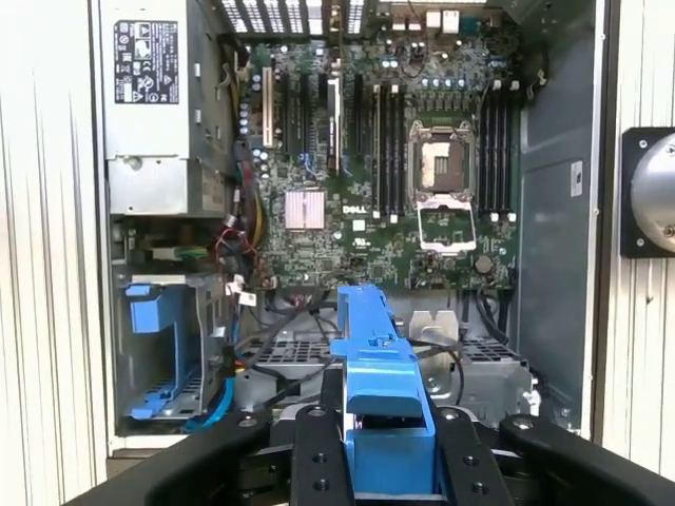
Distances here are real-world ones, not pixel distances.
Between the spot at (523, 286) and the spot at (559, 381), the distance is 12.3 cm.
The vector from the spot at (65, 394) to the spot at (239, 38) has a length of 48.3 cm.
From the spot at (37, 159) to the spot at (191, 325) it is 30.1 cm.
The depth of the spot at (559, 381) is 39.6 cm.
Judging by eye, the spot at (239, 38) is 46.3 cm from the camera.
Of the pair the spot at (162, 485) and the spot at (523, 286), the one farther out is the spot at (523, 286).
